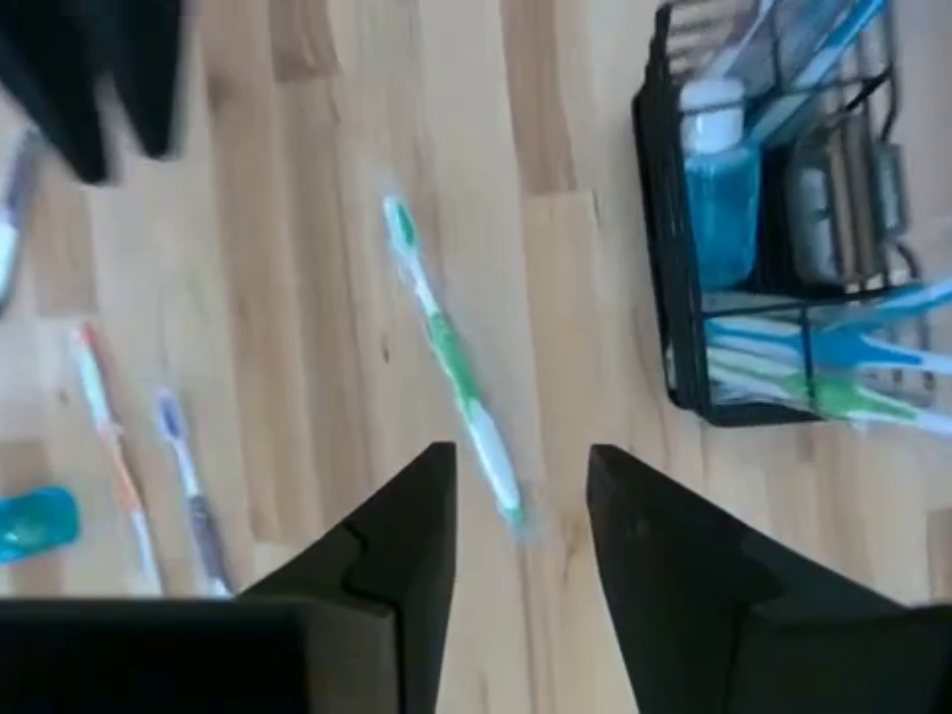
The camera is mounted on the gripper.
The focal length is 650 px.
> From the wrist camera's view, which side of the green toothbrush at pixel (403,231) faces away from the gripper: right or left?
left
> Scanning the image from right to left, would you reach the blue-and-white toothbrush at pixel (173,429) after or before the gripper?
after
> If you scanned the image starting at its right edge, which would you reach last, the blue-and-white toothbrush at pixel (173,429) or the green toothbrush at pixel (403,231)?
the blue-and-white toothbrush
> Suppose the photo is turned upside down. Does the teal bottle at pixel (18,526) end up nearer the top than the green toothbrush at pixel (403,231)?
yes
